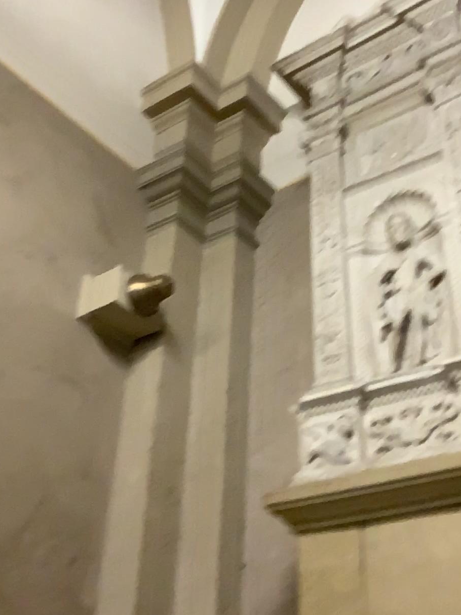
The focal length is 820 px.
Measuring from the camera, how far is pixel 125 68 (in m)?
3.95

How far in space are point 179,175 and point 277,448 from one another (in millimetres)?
1391

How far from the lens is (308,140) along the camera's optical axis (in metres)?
3.54

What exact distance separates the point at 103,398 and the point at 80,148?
3.58 ft

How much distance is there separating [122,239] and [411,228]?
1.25 metres

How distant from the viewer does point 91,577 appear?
2.83m

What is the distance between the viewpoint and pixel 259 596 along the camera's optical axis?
9.38ft

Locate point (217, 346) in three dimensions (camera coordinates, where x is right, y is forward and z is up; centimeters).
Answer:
(-5, 336, -16)

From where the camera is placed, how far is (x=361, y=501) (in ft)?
7.98

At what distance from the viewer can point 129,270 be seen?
3.43 metres

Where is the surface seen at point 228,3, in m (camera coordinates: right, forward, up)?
(-0.01, 4.26, 1.61)

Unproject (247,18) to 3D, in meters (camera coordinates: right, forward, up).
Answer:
(0.09, 4.29, 1.54)

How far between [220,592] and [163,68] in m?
2.60

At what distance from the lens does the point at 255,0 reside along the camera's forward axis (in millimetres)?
4330

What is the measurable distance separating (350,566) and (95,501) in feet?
3.25

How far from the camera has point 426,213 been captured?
2.95 meters

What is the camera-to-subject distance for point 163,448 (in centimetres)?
306

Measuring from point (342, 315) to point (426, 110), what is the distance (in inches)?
36.5
